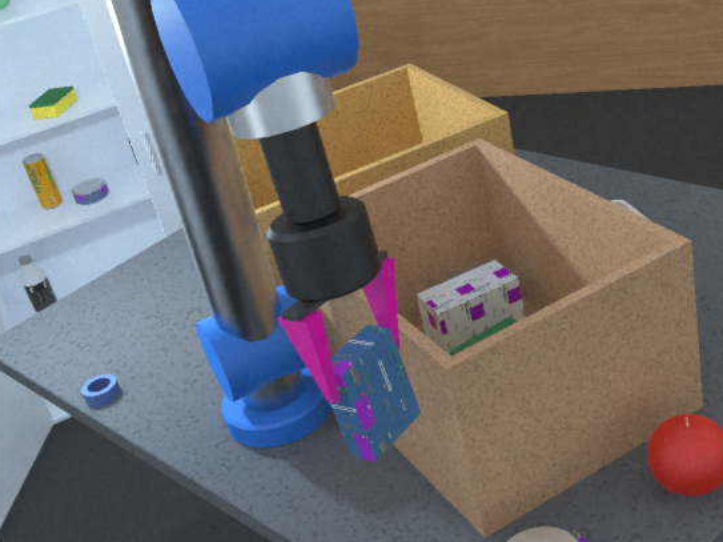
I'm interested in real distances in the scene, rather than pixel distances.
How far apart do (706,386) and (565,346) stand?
0.869 feet

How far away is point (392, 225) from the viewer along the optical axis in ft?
4.443

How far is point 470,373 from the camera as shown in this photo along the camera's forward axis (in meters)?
0.983

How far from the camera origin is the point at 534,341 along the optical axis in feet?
3.303

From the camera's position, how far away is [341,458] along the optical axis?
4.059ft

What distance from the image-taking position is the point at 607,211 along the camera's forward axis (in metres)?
1.151

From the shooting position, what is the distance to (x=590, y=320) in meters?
1.032

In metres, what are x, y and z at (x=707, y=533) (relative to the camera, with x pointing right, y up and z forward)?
(0.340, -0.258, 1.011)

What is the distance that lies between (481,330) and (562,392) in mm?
309

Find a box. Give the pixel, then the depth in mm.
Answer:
(470, 304), 1329 mm

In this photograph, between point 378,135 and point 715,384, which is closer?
point 715,384

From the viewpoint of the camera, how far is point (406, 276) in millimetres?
1394

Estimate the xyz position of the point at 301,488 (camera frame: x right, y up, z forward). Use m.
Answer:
(-0.068, -0.249, 1.209)

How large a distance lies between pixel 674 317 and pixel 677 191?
0.555m

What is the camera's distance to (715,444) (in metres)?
1.019

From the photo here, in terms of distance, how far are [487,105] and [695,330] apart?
0.498 m

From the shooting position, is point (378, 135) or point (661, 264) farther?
point (378, 135)

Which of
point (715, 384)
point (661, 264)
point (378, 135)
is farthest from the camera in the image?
point (378, 135)
